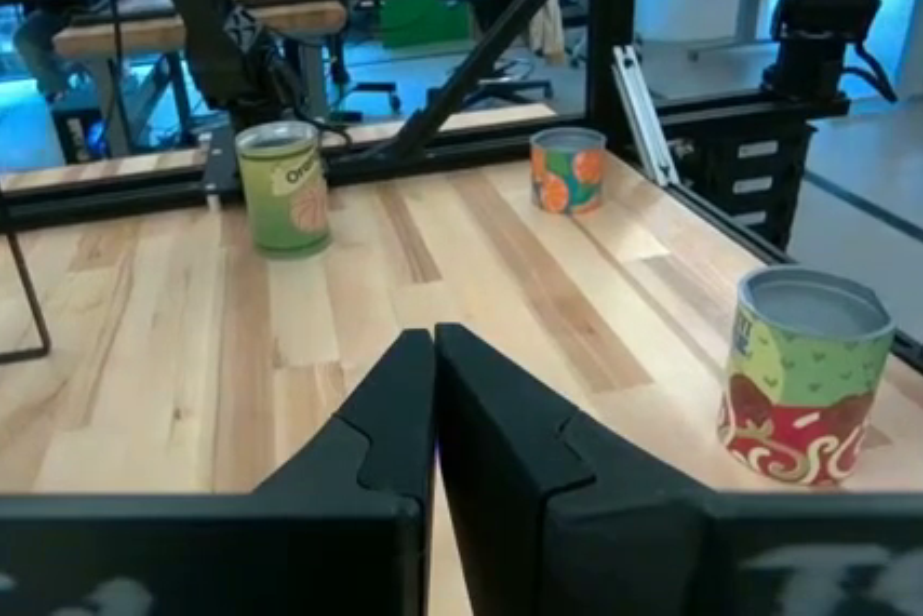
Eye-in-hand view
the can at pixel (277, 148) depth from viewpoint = 556mm
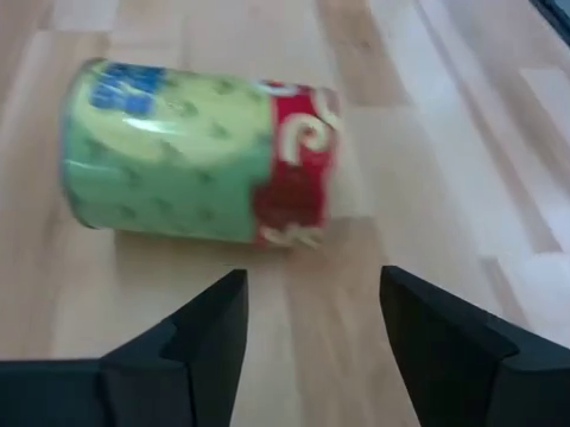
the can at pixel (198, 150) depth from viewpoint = 118mm
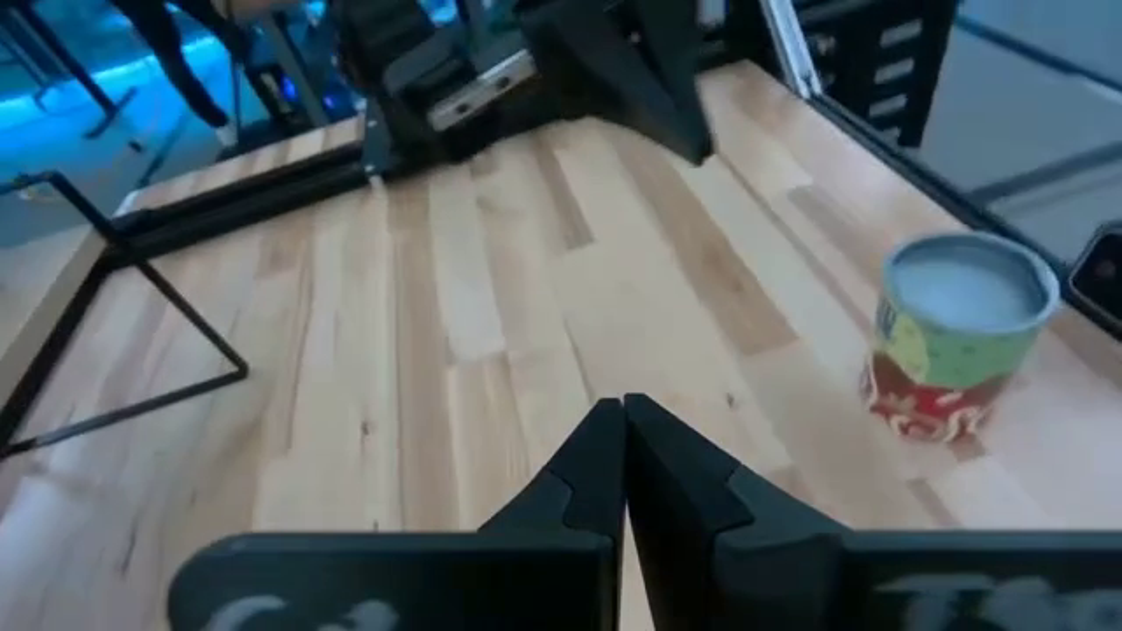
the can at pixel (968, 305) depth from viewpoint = 251mm
